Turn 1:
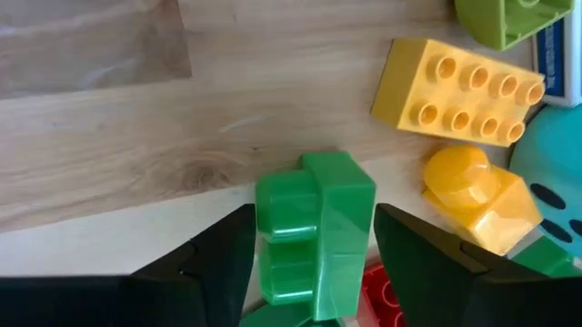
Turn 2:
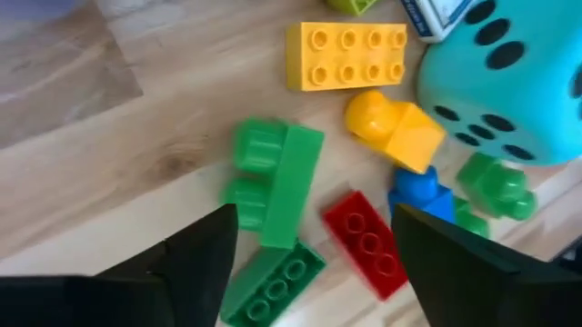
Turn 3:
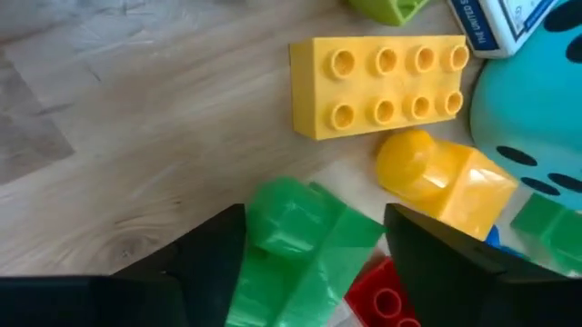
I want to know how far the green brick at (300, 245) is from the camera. 9.3 cm
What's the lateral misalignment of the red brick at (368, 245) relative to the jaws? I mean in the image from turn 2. 3.9 cm to the right
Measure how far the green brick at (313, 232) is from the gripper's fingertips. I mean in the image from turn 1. 1.1 cm
